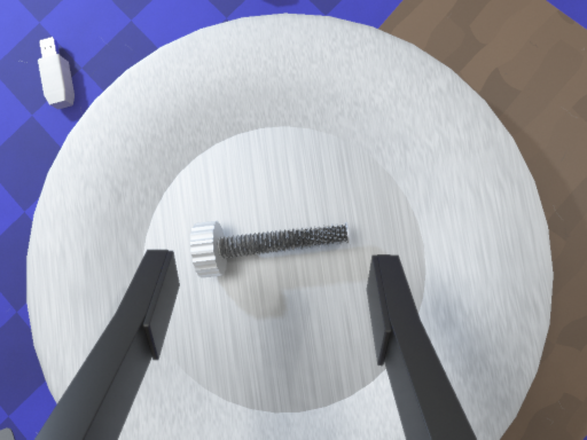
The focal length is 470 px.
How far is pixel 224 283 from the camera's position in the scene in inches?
10.09

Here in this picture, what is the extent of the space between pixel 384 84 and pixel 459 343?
13.9 centimetres

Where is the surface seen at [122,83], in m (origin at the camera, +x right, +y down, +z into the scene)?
(-0.093, -0.074, 0.255)

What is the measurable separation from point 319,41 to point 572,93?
0.140m

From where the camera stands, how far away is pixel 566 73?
25.5 cm

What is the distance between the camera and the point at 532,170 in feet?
0.825

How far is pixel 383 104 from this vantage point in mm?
250

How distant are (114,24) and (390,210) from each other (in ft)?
0.649

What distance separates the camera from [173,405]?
248mm

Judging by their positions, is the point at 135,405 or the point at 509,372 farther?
the point at 135,405

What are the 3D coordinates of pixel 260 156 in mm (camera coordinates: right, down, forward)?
(-18, -35, 261)

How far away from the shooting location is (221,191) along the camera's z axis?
26.1cm

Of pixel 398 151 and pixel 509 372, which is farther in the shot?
pixel 398 151

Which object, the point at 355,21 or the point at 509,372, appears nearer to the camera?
the point at 509,372

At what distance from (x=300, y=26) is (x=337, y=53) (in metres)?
0.024

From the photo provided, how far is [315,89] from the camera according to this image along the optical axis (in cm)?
25.6

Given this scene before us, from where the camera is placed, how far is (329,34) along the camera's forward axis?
0.249m
